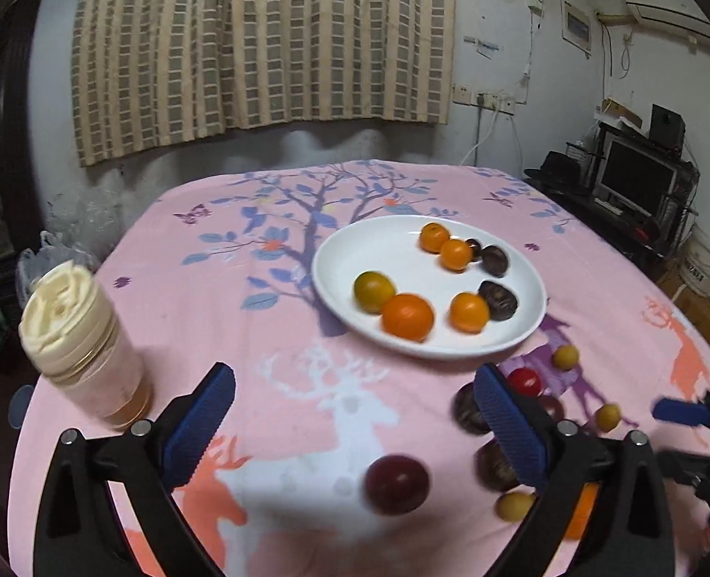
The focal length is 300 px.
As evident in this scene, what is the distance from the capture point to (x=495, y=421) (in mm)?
86

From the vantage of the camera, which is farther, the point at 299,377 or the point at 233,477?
the point at 299,377

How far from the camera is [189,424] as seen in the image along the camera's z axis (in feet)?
0.231

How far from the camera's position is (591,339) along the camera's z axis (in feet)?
0.840

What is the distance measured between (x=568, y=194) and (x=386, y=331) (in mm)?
1195

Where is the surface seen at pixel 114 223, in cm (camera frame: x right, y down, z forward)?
(-96.0, -25.7, 87.3)

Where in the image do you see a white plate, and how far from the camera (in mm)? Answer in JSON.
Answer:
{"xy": [343, 261], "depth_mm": 344}

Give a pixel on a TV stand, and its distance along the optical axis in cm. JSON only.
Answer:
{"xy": [566, 198], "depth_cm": 99.2}

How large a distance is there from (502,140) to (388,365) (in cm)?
130.5

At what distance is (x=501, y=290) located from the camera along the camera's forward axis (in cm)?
27.7

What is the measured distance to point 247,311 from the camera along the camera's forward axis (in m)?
0.286

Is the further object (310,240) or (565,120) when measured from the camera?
(565,120)

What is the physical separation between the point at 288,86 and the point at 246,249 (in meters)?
0.736

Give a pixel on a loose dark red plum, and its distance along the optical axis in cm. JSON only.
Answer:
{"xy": [397, 485], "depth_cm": 13.7}

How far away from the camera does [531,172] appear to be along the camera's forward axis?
3.682ft

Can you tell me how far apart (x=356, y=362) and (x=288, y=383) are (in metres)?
0.059

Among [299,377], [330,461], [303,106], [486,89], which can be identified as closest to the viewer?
[330,461]

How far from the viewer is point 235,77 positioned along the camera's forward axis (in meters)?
0.656

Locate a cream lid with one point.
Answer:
[76, 347]

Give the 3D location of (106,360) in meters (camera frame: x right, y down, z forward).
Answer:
(-0.163, 0.048, 0.139)

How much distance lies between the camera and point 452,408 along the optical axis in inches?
8.20
